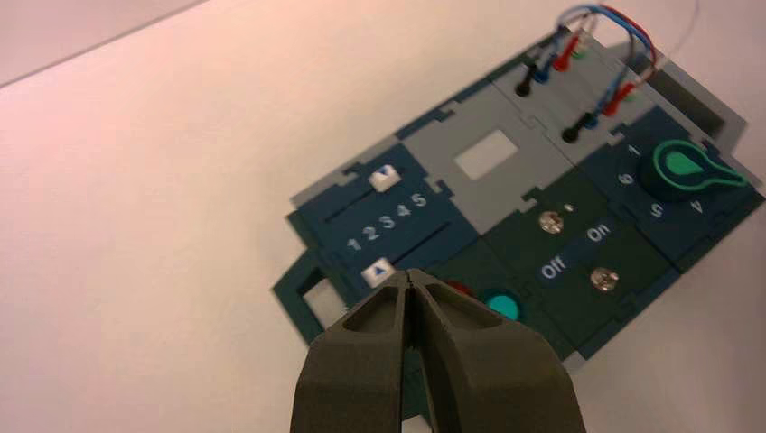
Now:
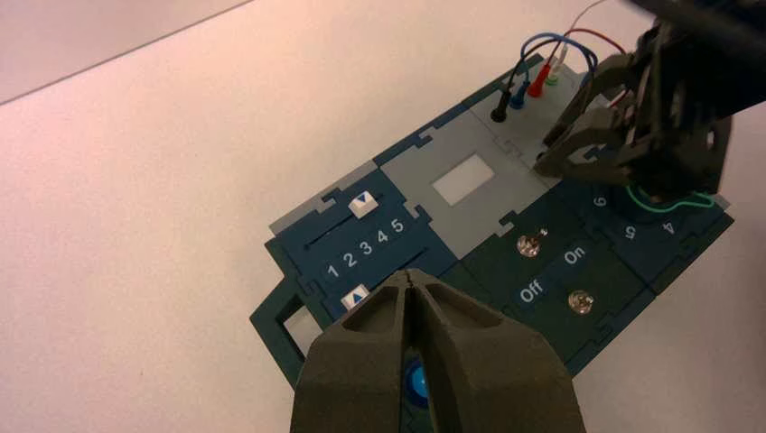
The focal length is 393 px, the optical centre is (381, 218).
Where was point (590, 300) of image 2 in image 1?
[614, 277]
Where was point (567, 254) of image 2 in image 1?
[591, 232]
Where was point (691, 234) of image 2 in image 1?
[720, 213]
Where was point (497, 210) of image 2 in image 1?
[520, 186]
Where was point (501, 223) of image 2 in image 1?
[524, 199]
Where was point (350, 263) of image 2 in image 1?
[372, 237]
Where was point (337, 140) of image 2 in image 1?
[356, 115]
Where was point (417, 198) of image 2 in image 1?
[439, 172]
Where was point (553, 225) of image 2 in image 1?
[577, 201]
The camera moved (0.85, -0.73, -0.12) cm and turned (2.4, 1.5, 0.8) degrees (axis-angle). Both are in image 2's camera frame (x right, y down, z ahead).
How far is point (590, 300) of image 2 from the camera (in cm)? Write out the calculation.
Same point in image 1: (614, 277)
Lens distortion: small
With the camera's turn undone = (614, 277) rotated by (-2.4, -1.5, -0.8) degrees = (603, 290)
Parallax in x = 603 - 590 = 13 px
Pixels from centre = 603 - 381 = 222 px
Depth = (focal length * move right - pixels from centre * move ahead) / parallax = (393 * 0.85 - 222 * (-0.12)) / 13 = (334.05 - (-26.64)) / 13 = 360.69 / 13 = 27.7 cm
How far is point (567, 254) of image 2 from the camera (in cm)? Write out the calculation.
Same point in image 1: (591, 232)
Lens distortion: small
With the camera's turn undone = (591, 232) rotated by (-2.4, -1.5, -0.8) degrees = (579, 245)
Parallax in x = 579 - 567 = 12 px
Pixels from centre = 579 - 381 = 198 px
Depth = (focal length * move right - pixels from centre * move ahead) / parallax = (393 * 0.85 - 198 * (-0.12)) / 12 = (334.05 - (-23.76)) / 12 = 357.81 / 12 = 29.8 cm
